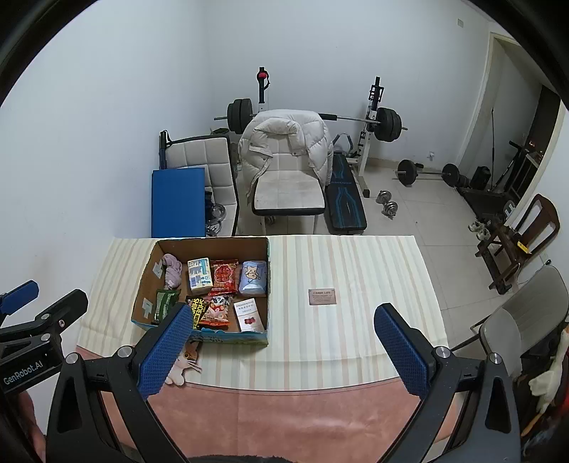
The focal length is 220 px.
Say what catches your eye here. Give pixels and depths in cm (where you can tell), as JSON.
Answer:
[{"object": "small card", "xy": [322, 296], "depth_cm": 57.1}, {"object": "cat", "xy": [183, 363], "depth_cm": 44.4}, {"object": "box", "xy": [267, 281]}]

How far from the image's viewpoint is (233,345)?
19.08 inches

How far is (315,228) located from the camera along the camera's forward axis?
1.435 metres

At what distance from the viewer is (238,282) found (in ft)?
1.928

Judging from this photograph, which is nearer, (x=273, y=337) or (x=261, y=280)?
(x=273, y=337)

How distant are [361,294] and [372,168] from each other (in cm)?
209.7

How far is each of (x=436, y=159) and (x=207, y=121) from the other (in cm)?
266.4

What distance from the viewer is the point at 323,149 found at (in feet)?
4.231

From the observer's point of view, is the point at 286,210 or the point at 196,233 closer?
the point at 196,233

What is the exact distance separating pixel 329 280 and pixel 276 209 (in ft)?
2.316

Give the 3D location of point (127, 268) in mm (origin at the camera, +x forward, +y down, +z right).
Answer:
(617, 94, -536)

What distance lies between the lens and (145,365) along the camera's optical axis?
0.062 m

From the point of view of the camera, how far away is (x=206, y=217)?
1139mm

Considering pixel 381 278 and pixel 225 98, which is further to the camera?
pixel 225 98

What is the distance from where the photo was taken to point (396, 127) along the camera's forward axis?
4.852ft

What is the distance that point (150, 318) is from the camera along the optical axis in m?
0.479

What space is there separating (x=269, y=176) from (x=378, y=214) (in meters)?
1.025

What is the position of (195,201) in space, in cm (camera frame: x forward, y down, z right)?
(102.4, -20.1, -43.7)
